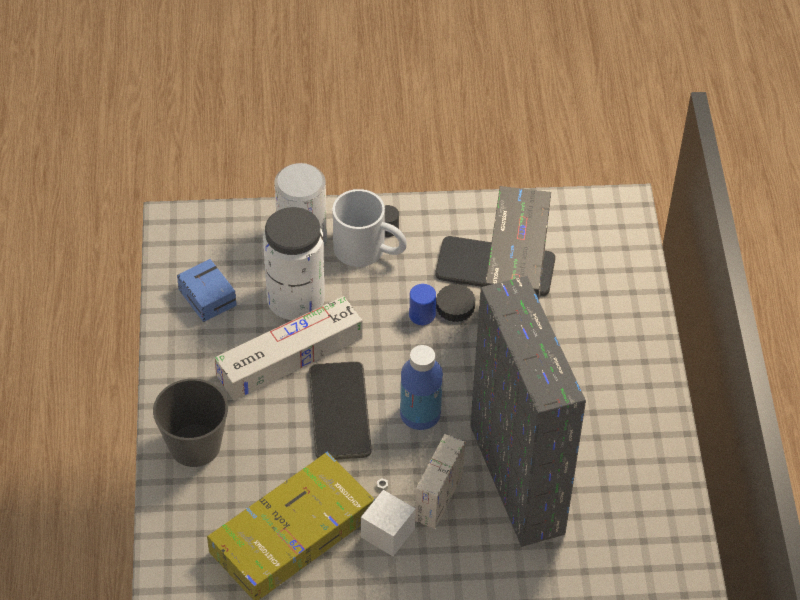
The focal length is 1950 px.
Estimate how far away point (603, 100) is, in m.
3.614
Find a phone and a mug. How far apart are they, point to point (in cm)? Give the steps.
Phone: pixel (340, 410), depth ≈ 243.3 cm
Mug: pixel (362, 229), depth ≈ 252.6 cm
Difference across the image ≈ 23.1 cm
Depth difference = 252.6 - 243.3 = 9.3 cm
Total distance = √(difference across the image² + depth difference²) = √(23.1² + 9.3²) = 24.9 cm
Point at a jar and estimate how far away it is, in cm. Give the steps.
Position in the image: (294, 262)
Edges: (265, 264), (323, 261)
Size in the image = √((323 - 265)² + (264 - 261)²) = 58 px
True size ≈ 7.3 cm
Depth = focal length × true size / size in the image = 1950 × 7.3 / 58 = 245.4 cm
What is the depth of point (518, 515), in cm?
229.9
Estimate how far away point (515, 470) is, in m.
2.260
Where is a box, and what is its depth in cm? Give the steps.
Position in the image: (206, 290)
Edges: (190, 268), (223, 311)
Size in the image = √((223 - 190)² + (311 - 268)²) = 54 px
True size ≈ 7.3 cm
Depth = focal length × true size / size in the image = 1950 × 7.3 / 54 = 263.6 cm
